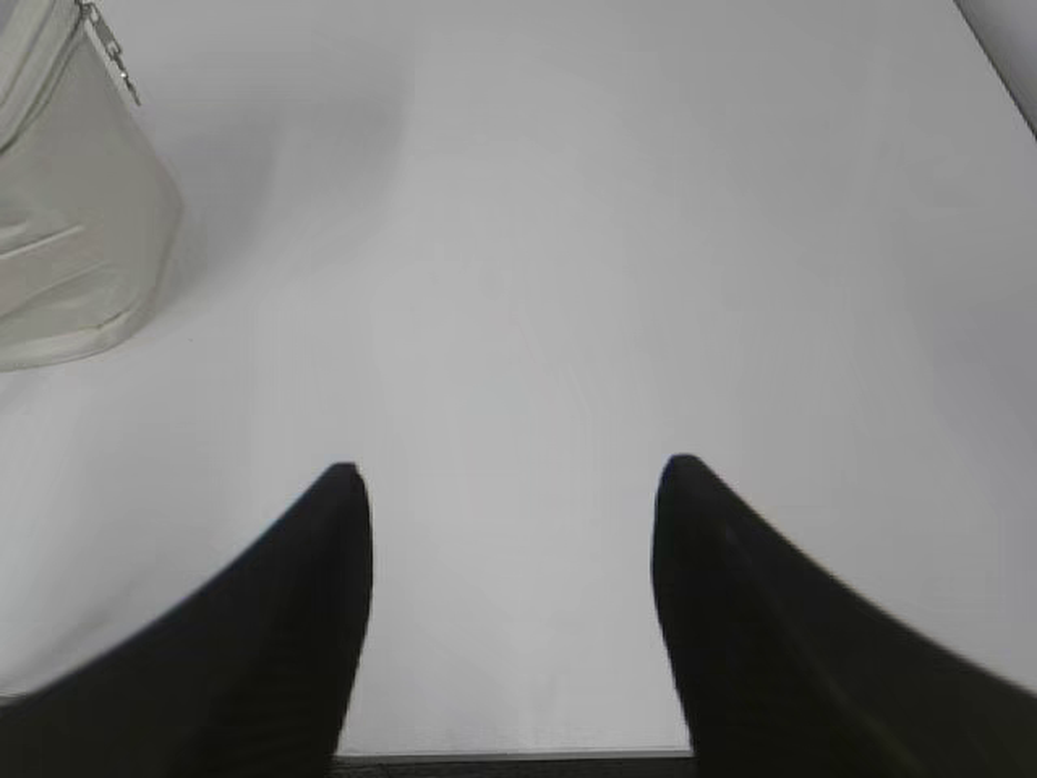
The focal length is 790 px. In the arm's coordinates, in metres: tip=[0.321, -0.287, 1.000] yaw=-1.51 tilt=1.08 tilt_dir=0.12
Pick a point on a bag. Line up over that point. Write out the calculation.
Bag: at (88, 195)
Where the gripper would land: below the picture
Gap right in the picture ≈ -0.221 m
Gap up in the picture ≈ 0.255 m
Picture right, in the arm's axes = (cos(yaw), sin(yaw)) = (cos(-1.51), sin(-1.51)) = (0.061, -0.998)
Picture up, in the arm's axes = (-sin(yaw), cos(yaw)) = (0.998, 0.061)
Move = gap right · picture right + gap up · picture up = -0.221 · (0.061, -0.998) + 0.255 · (0.998, 0.061) = (0.241, 0.236) m
Goal = tip + move = (0.321, -0.287) + (0.241, 0.236) = (0.562, -0.051) m
Length of the move = √(0.241² + 0.236²) = 0.337 m
Lined up already (within 0.02 m)? 0.337 ≥ 0.02, so no
